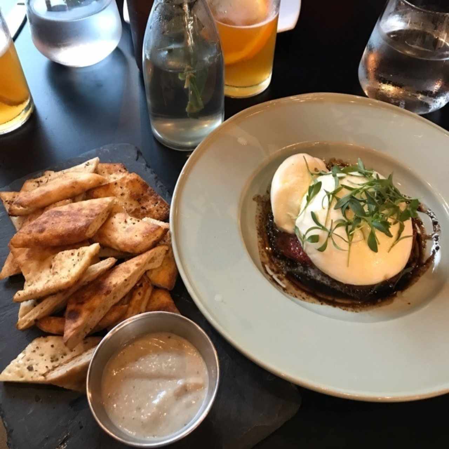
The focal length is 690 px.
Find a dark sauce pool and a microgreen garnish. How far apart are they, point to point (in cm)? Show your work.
Dark sauce pool: at (325, 285), depth ≈ 49.7 cm
Microgreen garnish: at (359, 207), depth ≈ 47.5 cm
Offset across the image ≈ 5.9 cm
Depth offset = 49.7 - 47.5 = 2.2 cm
Straight-line distance = sqrt(offset across the image^2 + depth offset^2) = sqrt(5.9^2 + 2.2^2) = 6.3 cm
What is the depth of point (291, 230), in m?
0.513
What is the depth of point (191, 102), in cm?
53.2
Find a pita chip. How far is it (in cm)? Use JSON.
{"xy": [64, 224], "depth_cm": 47.3}
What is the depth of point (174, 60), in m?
0.512
